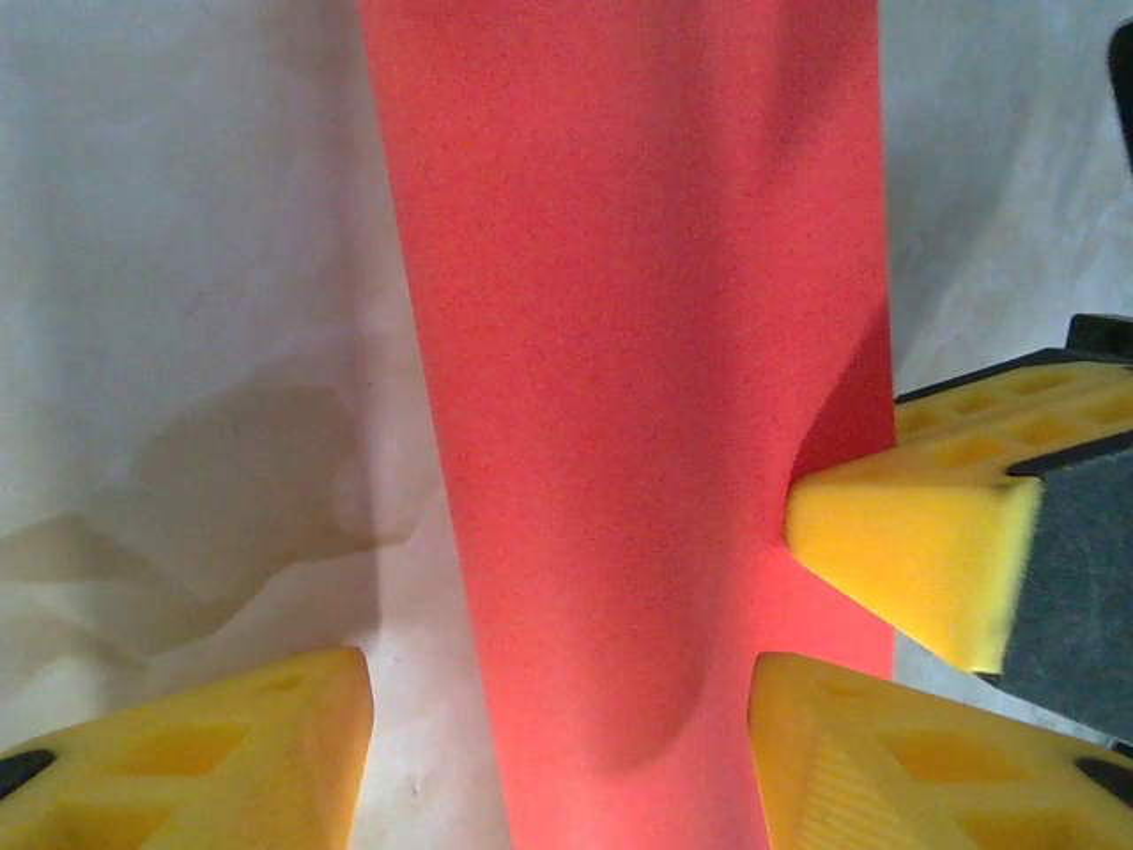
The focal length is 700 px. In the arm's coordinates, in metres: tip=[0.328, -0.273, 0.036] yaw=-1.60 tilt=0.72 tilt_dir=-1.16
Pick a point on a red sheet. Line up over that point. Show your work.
Red sheet: pixel (639, 193)
Where the gripper would land: (494, 641)
Error right in the picture ≈ 0.017 m
Error up in the picture ≈ 0.066 m
Picture right, in the arm's axes = (cos(yaw), sin(yaw)) = (cos(-1.60), sin(-1.60)) = (-0.029, -1.000)
Picture up, in the arm's axes = (-sin(yaw), cos(yaw)) = (1.000, -0.029)
Move = error right × picture right + error up × picture up = 0.017 × (-0.029, -1.000) + 0.066 × (1.000, -0.029) = (0.066, -0.019) m
Goal = tip + move = (0.328, -0.273) + (0.066, -0.019) = (0.394, -0.292) m
Distance to move = √(0.066² + (-0.019)²) = 0.069 m
Lined up before the move (within 0.02 m)? 0.069 ≥ 0.02, so no
